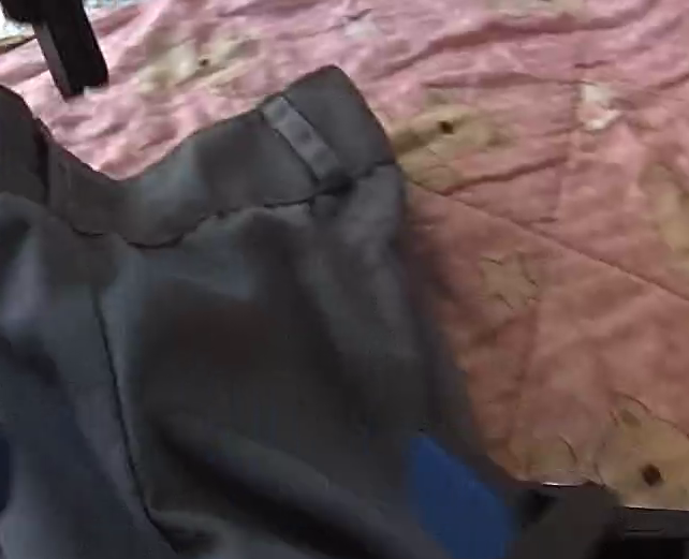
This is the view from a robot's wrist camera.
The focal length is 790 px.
Of the spot at pixel 524,188 and the spot at pixel 673,1, which has the smaller depth? -> spot at pixel 524,188
What's the distance between the spot at pixel 557,124 and the spot at pixel 588,134 (cm)? Digits only. -> 1.5
72 centimeters: is the spot at pixel 588,134 farther than that from the camera? -> no
How far back from the lens is the spot at pixel 481,161 (cm)? Digits only. -> 33.7
Along the viewing direction, how far away is the spot at pixel 41,93 (cm)? Digits only. -> 38.4
How far back from the lens is the spot at pixel 384,69 (cm)? Digits only. -> 37.9
